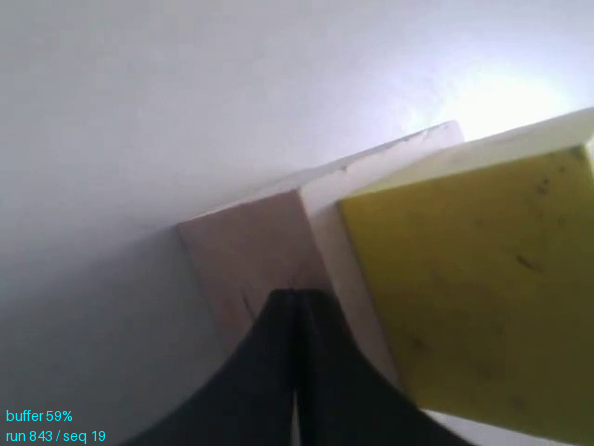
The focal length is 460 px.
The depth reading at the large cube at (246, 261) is 14 cm.
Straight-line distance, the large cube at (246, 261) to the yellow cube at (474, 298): 7 cm.
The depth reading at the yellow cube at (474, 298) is 10 cm.
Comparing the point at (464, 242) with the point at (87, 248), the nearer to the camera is the point at (464, 242).
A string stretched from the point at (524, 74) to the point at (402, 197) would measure 32 cm.
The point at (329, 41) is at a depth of 24 cm.
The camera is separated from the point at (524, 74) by 36 cm.
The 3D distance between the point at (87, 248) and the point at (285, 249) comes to 8 cm.
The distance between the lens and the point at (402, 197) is 10 cm.
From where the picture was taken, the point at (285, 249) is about 12 cm away.
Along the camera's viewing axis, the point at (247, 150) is 20 cm out.
